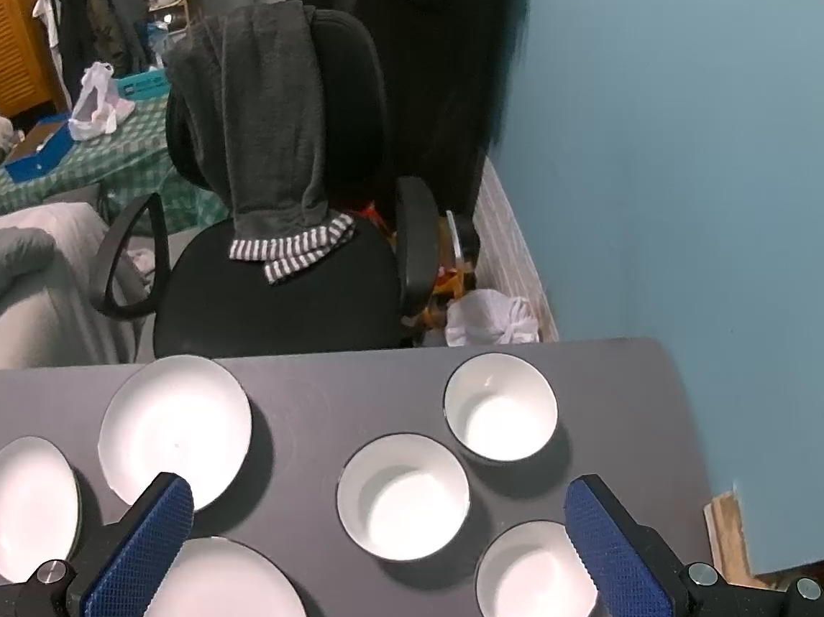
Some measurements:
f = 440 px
| the white plate @ (180, 416) vs the white plastic bag @ (484, 319) farther | white plastic bag |
| width of the bowl @ (404, 490) in scene (cm) | 11.2 |
